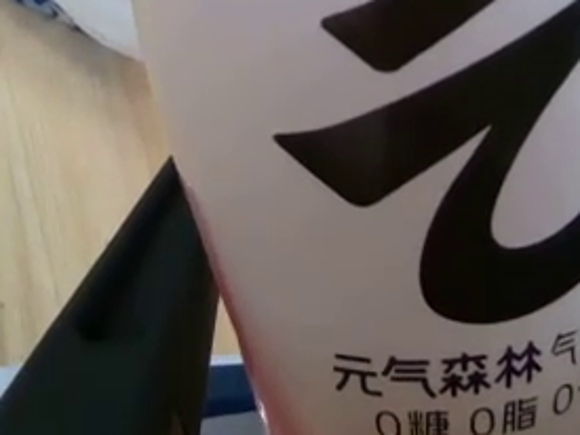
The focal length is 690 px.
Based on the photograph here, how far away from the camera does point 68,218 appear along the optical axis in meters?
0.25

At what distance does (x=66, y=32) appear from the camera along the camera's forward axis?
306 mm

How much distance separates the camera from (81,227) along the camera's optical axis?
0.825 feet

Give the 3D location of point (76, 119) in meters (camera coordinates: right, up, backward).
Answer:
(-0.083, 0.039, -0.281)

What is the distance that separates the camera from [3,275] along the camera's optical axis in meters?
0.21

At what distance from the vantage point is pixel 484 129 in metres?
0.06

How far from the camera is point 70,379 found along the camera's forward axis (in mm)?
79

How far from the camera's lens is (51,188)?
248mm

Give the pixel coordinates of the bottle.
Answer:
[420, 140]

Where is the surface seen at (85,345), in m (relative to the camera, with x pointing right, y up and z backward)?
(-0.023, -0.014, -0.083)

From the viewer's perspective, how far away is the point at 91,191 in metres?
0.27
